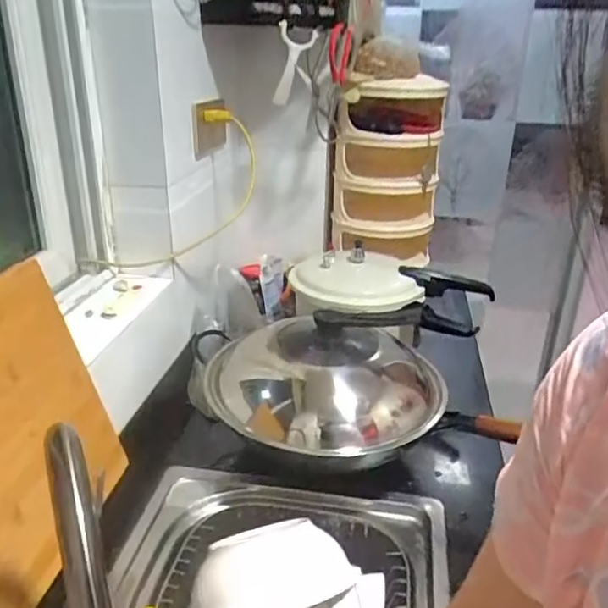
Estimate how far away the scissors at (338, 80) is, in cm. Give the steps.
Edge pixels: (341, 22), (321, 139)
Real size parallel to the image plane ~ 23.0 cm
Apparent size = sqrt((341 - 321)**2 + (139 - 22)**2) = 119 px
Focal length ~ 590 px
Depth = focal length * real size / apparent size = 590 * 23.0 / 119 = 114.0 cm
